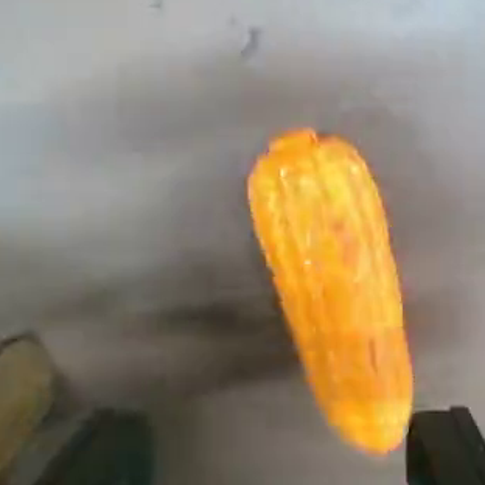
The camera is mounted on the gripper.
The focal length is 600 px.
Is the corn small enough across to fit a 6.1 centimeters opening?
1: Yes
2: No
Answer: 1: Yes
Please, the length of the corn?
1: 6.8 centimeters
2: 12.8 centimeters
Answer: 2: 12.8 centimeters
